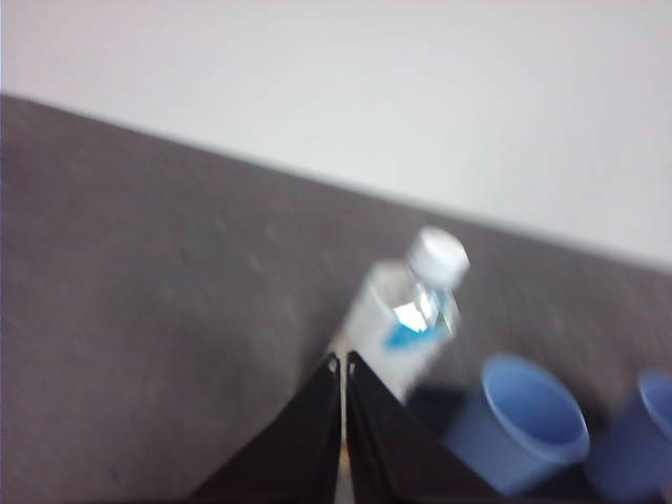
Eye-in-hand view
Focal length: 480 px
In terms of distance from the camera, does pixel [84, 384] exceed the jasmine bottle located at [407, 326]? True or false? True.
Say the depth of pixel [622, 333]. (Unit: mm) About 692 millimetres.
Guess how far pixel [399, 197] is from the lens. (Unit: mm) About 789 millimetres.
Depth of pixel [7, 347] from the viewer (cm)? About 36.3 centimetres.
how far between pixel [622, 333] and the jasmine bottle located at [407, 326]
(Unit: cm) About 55.9 centimetres.
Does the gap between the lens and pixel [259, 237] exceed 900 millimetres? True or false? False.
